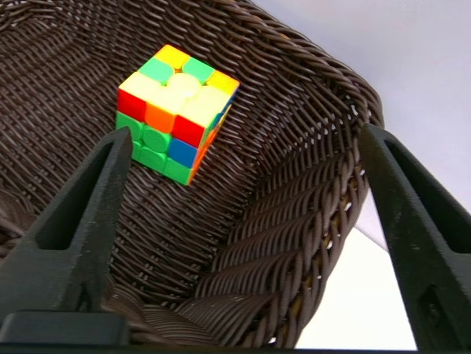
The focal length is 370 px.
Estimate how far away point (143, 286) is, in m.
0.21
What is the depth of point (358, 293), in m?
0.26
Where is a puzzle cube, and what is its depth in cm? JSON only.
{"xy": [175, 95], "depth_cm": 20.9}
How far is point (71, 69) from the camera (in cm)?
27.8
